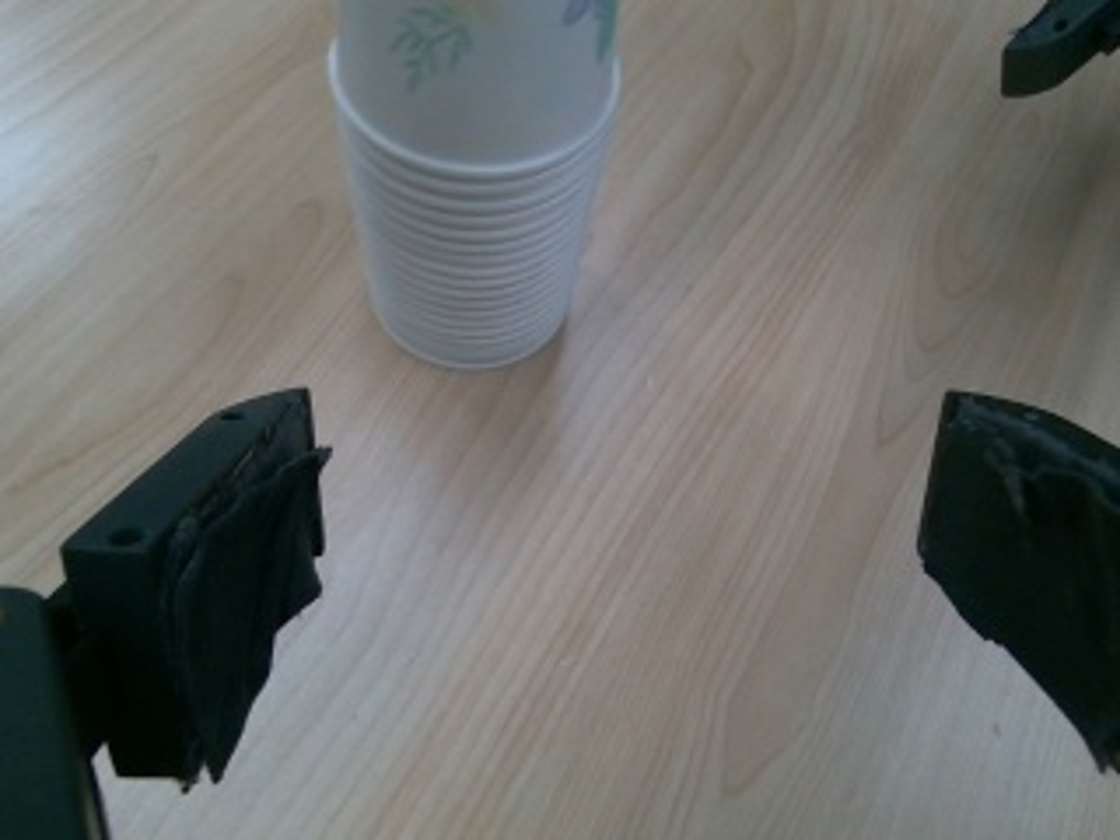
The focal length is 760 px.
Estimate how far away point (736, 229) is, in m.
0.30
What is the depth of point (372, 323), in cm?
26.6
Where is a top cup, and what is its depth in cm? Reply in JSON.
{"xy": [477, 78], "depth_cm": 15.8}
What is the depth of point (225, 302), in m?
0.26
